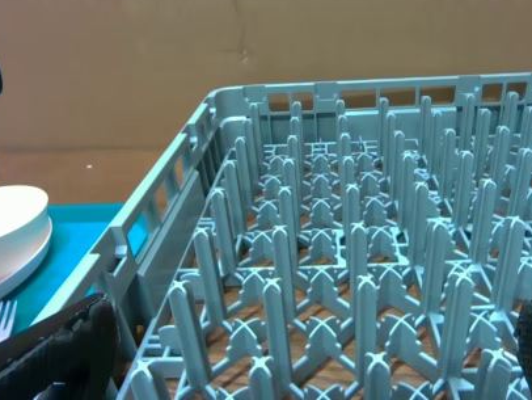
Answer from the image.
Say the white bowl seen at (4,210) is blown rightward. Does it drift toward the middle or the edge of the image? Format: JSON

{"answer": "the middle"}

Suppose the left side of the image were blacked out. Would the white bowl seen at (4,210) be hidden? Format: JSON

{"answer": "yes"}

